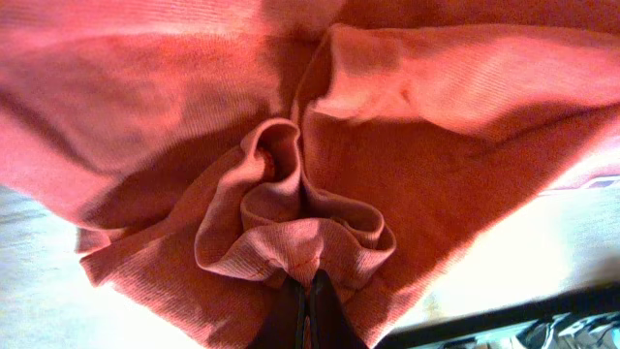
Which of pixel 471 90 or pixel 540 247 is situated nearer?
pixel 471 90

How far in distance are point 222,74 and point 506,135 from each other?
5.07 inches

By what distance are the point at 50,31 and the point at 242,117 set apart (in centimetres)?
6.9

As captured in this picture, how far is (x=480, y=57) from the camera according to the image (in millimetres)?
113

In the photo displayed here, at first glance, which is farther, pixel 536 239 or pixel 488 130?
pixel 536 239

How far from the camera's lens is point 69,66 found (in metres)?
0.112

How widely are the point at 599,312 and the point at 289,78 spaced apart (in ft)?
1.673

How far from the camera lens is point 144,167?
138 millimetres

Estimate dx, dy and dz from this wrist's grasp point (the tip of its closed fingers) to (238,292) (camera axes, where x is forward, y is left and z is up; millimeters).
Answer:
(29, 28, -13)

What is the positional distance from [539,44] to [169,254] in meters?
0.162

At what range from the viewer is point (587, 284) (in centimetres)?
38.5

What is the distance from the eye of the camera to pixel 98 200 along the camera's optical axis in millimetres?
142

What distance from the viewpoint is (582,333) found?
419 millimetres

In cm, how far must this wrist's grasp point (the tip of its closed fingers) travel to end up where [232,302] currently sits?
4.4

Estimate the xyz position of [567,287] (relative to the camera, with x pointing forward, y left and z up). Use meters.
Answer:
(0.380, -0.314, -0.137)

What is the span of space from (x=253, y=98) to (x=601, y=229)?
0.325 metres

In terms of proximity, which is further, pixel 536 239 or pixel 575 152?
pixel 536 239

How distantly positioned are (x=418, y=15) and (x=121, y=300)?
0.820 ft

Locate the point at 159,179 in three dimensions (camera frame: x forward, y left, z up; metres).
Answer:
(0.143, 0.069, -0.002)

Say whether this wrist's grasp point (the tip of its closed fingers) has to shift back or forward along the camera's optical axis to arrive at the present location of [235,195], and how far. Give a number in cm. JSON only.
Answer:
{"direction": "forward", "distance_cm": 3.1}

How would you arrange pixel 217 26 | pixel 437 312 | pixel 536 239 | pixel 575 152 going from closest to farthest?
1. pixel 217 26
2. pixel 575 152
3. pixel 536 239
4. pixel 437 312

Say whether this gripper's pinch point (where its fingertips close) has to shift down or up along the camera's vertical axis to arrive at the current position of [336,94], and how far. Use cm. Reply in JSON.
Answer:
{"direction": "up", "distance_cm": 6.4}

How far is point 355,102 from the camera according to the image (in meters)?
0.124

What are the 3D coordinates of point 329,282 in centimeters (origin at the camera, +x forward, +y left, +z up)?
(8.3, -0.5, -2.8)

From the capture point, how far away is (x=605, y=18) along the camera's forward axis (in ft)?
0.413

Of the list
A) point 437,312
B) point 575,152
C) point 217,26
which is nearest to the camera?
point 217,26

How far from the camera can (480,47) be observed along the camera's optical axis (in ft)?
0.365
